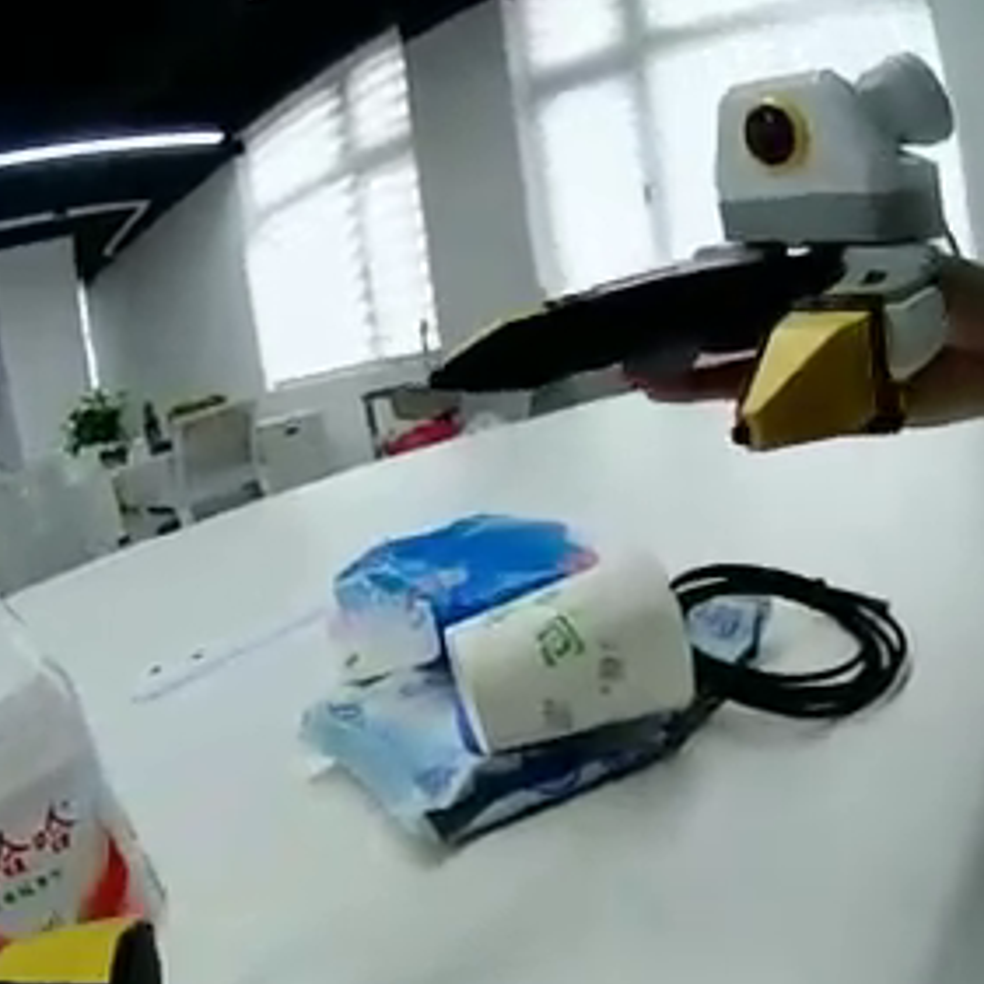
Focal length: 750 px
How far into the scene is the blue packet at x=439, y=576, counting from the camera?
~38.7cm

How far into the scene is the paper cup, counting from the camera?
~27.4cm

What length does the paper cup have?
~8.8cm

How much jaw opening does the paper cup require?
~5.5cm

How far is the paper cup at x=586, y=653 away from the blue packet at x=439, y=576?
~14.1cm

